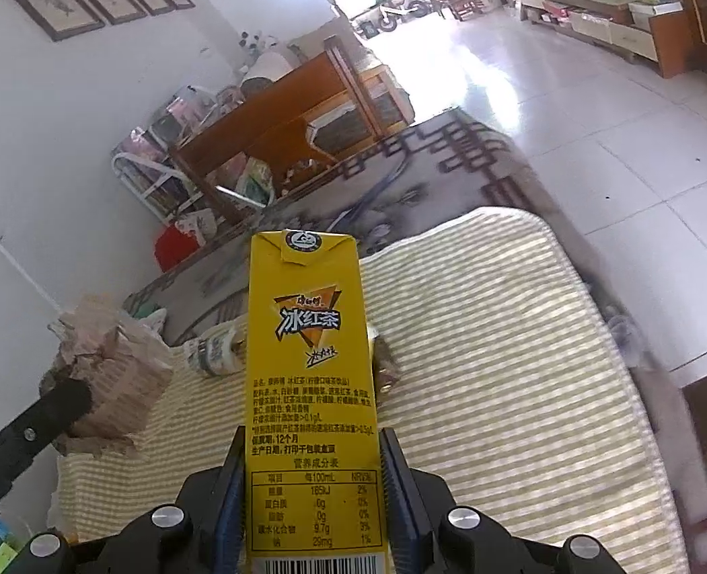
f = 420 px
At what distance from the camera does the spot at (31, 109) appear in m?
0.845 metres
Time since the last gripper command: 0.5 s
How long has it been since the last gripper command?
0.5 s
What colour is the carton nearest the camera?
Yellow
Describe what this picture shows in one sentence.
A black gripper holds a yellow drink carton with Chinese writing above a striped cloth, with a crumpled wrapper, a chair and a tiled floor also in view.
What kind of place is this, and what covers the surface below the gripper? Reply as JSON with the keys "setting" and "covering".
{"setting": "indoor room", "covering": "striped cloth"}
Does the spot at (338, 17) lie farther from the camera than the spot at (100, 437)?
Yes
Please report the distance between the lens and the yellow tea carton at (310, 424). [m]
0.099 metres
